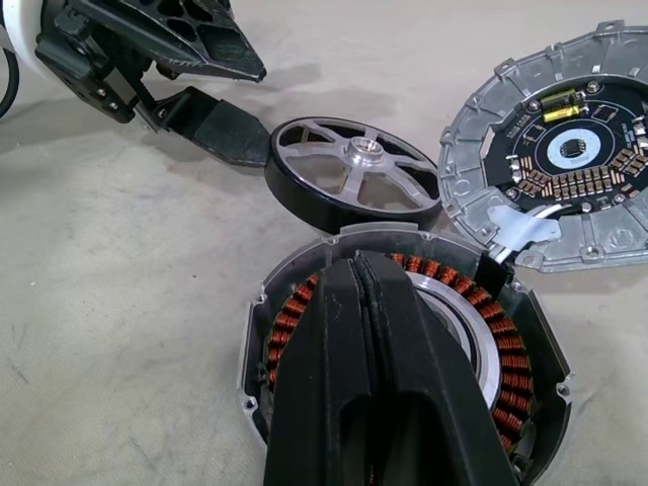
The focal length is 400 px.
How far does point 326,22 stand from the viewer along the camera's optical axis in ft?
1.08

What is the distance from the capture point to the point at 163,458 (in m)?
0.12

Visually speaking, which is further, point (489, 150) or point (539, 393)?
point (489, 150)

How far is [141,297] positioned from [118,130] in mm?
129

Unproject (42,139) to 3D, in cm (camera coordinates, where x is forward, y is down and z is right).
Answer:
(23.9, -6.2, -16.8)

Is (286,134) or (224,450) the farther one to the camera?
(286,134)

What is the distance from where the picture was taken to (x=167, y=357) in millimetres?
147

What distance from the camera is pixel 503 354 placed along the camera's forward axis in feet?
0.38

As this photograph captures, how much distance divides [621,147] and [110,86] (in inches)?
7.71

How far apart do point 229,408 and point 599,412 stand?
4.64 inches

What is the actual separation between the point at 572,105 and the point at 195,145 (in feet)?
0.60

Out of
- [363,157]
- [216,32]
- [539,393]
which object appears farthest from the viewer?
[363,157]

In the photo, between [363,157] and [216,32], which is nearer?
[216,32]

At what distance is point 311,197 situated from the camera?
162 millimetres

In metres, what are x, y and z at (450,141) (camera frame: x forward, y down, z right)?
(0.160, -0.040, 0.052)

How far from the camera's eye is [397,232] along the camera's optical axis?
0.14m

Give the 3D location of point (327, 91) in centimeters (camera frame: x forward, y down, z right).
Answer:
(26.8, -10.1, 0.6)

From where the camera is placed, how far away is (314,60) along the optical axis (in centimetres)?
29.3

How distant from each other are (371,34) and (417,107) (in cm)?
10.0

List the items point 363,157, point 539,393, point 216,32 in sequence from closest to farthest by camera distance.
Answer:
point 539,393 → point 216,32 → point 363,157

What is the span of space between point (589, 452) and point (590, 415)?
0.038 feet

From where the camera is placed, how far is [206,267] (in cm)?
17.6

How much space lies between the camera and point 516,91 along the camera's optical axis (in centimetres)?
15.0
